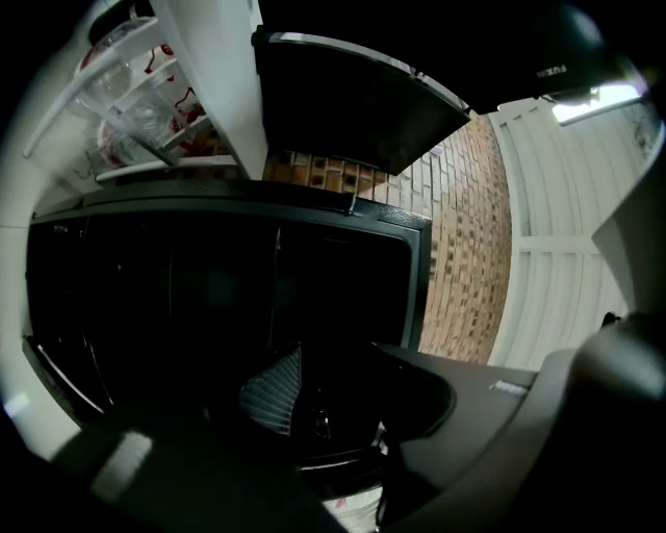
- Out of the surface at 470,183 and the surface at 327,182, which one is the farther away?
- the surface at 470,183
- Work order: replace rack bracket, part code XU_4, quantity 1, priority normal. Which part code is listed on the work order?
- XU_4
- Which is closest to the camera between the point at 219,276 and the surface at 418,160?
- the point at 219,276
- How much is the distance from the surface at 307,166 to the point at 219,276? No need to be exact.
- 0.46 m
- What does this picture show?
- A wide-angle view from a wrist or gripper camera shows a large black surface with a raised rim, a white rack holding clear items, a patch of brick pattern and a pale panelled surface.
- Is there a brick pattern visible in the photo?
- Yes, there is.
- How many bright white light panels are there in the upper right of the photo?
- There is one bright light panel.
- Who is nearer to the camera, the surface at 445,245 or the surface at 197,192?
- the surface at 197,192
